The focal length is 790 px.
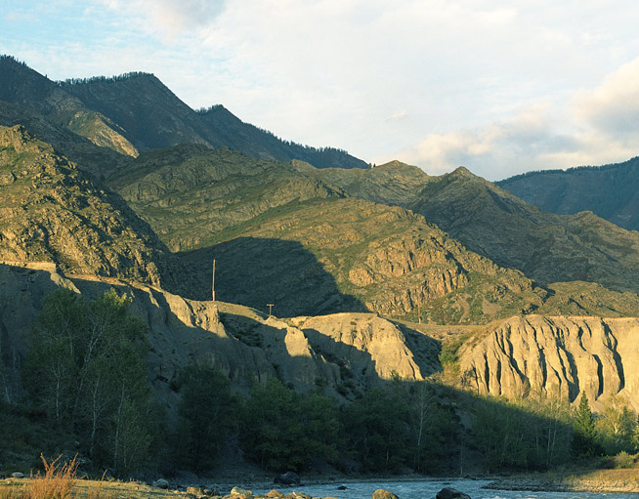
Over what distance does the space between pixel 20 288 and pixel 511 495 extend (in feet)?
163

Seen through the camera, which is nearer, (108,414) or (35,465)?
(35,465)

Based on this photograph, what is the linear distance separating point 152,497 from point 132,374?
3226 cm

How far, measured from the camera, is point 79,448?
42.8m

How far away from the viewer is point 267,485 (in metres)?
74.7

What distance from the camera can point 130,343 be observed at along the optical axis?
59.3 m

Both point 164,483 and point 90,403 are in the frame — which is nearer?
point 164,483

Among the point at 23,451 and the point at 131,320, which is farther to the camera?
the point at 131,320

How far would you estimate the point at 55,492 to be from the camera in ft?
60.2

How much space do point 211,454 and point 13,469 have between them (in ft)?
177

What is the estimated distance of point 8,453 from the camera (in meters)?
31.6

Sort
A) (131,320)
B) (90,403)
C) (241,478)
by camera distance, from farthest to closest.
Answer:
(241,478), (131,320), (90,403)

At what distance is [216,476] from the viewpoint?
7868cm

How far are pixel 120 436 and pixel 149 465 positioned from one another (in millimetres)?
13330

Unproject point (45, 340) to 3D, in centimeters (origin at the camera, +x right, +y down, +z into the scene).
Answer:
(-1894, 631, 5678)

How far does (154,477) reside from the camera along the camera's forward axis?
6377 centimetres

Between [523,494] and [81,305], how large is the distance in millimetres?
43441

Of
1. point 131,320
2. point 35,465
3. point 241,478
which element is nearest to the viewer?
point 35,465

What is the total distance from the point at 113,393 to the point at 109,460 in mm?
6355

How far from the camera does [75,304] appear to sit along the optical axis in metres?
60.6

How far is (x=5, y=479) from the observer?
2402 cm

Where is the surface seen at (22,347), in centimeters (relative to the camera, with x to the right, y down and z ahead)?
(-2571, 851, 7136)

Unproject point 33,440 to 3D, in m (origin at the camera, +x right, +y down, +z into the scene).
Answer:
(-12.40, 8.36, 35.71)
